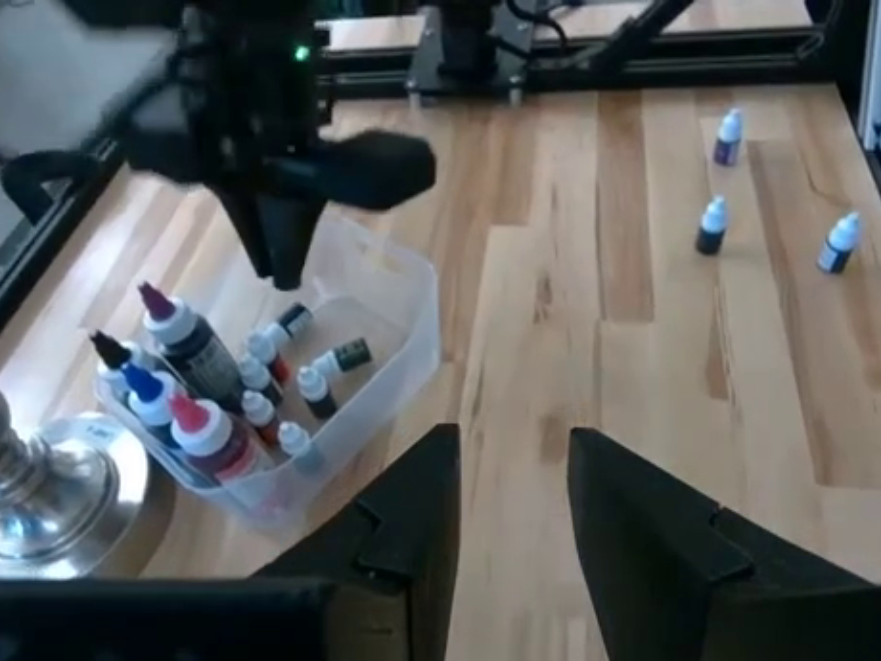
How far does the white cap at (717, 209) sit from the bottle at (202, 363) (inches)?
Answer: It comes to 15.1 inches.
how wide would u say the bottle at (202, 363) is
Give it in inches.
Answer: Looks like 1.3 inches.
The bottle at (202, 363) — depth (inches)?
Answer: I'd estimate 15.4 inches.
